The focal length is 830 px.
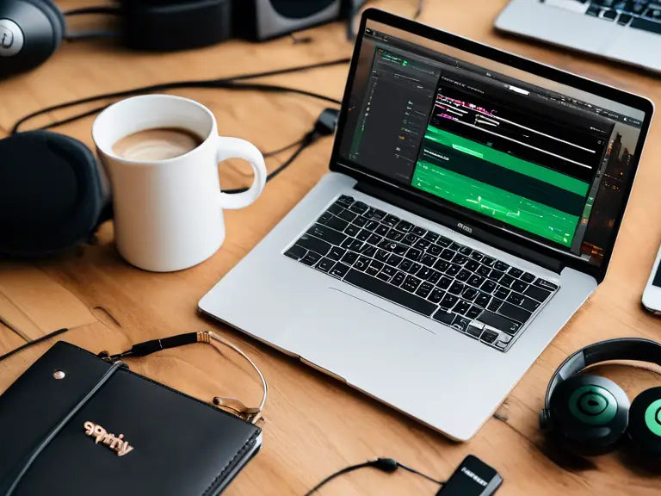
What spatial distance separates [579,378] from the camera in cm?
72

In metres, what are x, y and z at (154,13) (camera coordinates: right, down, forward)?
(-0.23, -0.31, 1.12)

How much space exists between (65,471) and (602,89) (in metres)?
0.59

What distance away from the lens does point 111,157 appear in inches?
31.0

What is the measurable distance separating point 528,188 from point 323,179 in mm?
250

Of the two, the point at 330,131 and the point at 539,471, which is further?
the point at 330,131

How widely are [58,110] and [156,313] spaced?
1.24 feet

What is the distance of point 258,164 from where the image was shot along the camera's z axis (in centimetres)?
86

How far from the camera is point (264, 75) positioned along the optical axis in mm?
1132

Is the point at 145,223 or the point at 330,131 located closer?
the point at 145,223

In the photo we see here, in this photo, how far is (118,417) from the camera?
72cm

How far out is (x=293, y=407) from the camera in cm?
77

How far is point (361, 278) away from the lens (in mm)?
854

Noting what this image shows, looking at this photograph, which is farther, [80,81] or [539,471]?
[80,81]

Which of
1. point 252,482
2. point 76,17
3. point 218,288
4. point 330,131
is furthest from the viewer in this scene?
point 76,17

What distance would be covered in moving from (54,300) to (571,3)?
81 centimetres

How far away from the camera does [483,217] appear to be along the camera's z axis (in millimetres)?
874

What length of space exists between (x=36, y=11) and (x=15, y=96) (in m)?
0.11

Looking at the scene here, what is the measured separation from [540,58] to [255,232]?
50 cm

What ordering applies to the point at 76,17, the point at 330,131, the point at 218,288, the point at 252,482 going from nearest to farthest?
the point at 252,482
the point at 218,288
the point at 330,131
the point at 76,17

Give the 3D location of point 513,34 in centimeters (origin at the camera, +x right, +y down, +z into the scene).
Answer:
(26, -31, 118)

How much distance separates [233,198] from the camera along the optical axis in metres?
0.88

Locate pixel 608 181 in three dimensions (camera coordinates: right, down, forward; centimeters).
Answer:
(27, -7, 80)
